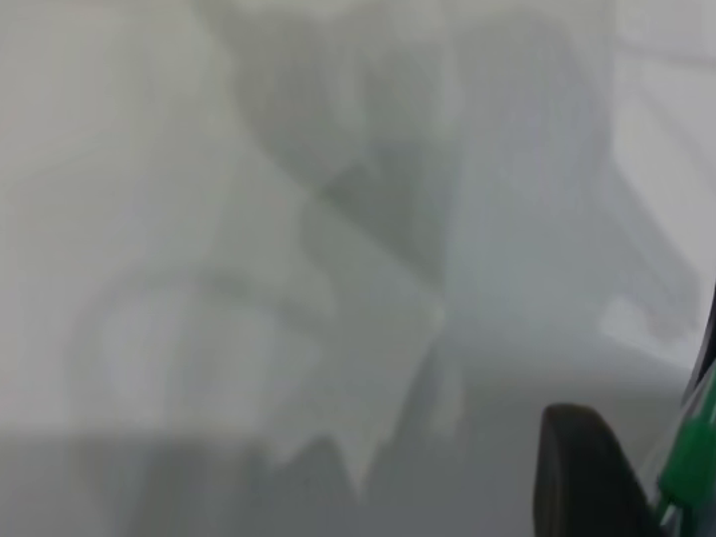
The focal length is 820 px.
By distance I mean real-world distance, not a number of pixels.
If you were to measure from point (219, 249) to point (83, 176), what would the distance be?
3.7 centimetres

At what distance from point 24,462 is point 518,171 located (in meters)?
0.157

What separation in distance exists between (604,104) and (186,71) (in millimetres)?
136

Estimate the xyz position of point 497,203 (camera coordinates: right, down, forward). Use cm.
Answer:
(4.1, -1.9, 24.2)

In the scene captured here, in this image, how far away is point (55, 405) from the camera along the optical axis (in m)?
0.184

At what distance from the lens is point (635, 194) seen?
262 mm

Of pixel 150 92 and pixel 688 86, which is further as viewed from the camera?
pixel 688 86

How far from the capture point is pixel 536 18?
270 mm

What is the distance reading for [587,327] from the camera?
0.236 metres

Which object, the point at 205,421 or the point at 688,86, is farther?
the point at 688,86

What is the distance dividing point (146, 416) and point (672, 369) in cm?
14.8

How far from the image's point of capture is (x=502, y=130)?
25.2 cm

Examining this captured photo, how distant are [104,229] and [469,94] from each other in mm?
117

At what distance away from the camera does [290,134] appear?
22.5 centimetres

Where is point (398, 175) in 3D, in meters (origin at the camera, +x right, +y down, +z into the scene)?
(0.012, -0.027, 0.233)

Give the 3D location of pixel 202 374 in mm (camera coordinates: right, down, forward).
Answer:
(-37, 26, 198)

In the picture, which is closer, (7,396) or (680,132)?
(7,396)

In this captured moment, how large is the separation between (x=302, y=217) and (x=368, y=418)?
0.184 ft

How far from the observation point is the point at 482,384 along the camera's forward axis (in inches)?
8.55

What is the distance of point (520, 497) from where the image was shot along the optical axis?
9.7 cm

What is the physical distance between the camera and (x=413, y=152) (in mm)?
238
